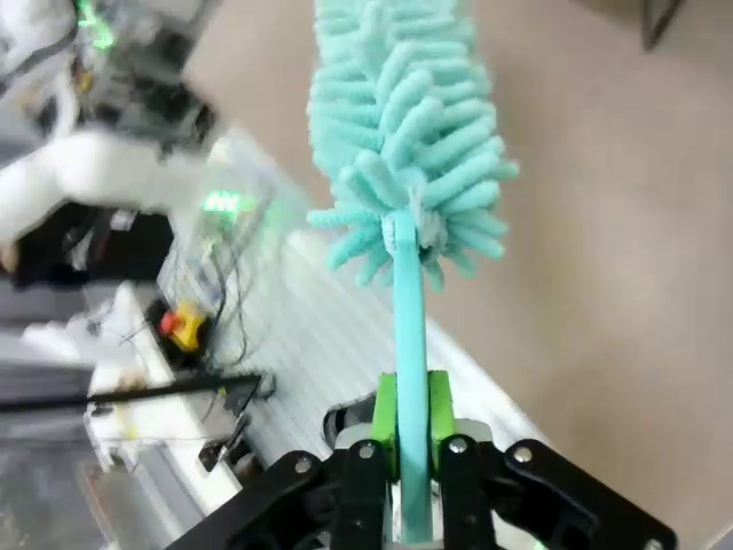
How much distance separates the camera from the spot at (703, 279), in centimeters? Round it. about 28 cm
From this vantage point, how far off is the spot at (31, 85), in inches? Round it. about 74 in
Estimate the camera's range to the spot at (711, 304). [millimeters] about 274 mm
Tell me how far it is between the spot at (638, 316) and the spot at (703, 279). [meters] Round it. about 0.07 m
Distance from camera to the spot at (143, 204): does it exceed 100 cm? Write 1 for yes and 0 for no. 0
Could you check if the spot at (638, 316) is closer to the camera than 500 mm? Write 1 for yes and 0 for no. 1
